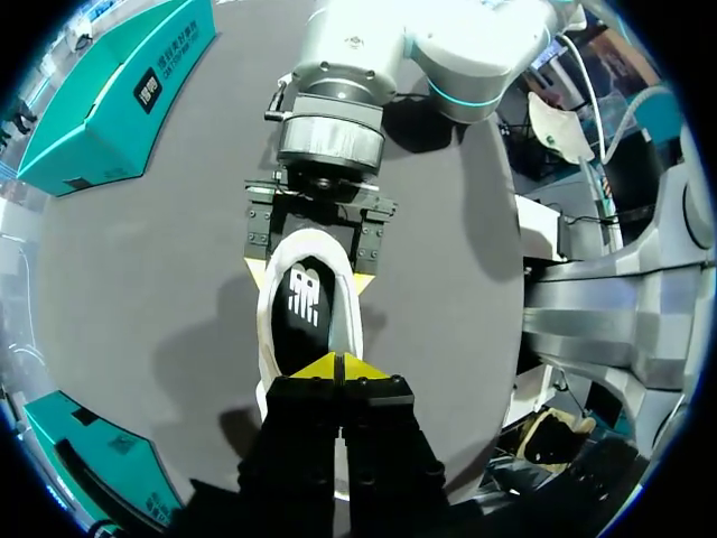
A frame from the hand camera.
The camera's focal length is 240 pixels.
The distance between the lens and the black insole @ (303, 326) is 8.6 inches.
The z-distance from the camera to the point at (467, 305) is 12.0 inches.
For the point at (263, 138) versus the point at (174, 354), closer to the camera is the point at (174, 354).
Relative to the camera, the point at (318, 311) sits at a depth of 8.8 inches.
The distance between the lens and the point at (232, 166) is 9.9 inches.
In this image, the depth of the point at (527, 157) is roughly 57.0 inches.
